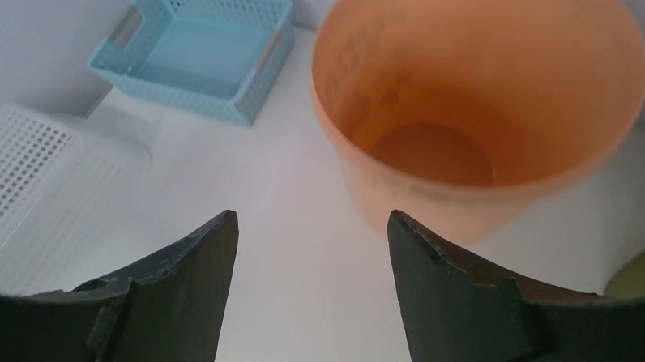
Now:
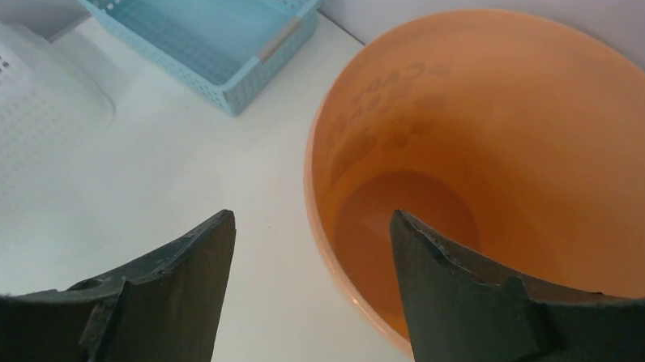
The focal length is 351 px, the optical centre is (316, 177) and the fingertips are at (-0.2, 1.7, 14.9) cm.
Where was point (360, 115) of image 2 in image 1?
[347, 73]
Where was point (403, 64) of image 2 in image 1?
[366, 19]
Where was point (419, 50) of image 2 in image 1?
[375, 3]
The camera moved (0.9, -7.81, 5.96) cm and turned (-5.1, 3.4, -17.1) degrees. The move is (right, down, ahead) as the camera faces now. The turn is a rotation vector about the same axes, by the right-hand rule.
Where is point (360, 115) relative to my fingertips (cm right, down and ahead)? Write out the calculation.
Same point in image 1: (347, 73)
Lens distortion: small
With the camera's turn undone = (347, 73) rotated by (5.1, -3.4, 17.1) degrees = (362, 50)
Shift in y = 50 − 115 = -65 px
Pixels from centre = 50 − 177 = -127 px
Depth = (focal length × move down − pixels from centre × move ahead) ÷ shift = (351 × (-7.81) − (-127) × 5.96) ÷ (-65) = (-2741.31 − (-756.92)) ÷ (-65) = -1984.39 ÷ (-65) = 30.5 cm
Right of the camera = (x − centre x) × depth ÷ focal length = (360 − 316) × 30.5 ÷ 351 = 3.8 cm
Down from the camera = (y − centre y) × depth ÷ focal length = (115 − 177) × 30.5 ÷ 351 = -5.4 cm
Offset = (right, down, depth) − fingertips = (3.8, -5.4, 30.5) − (-0.2, 1.7, 14.9) = (4.0, -7.1, 15.6) cm
Would closing now pinch that exact spot? no
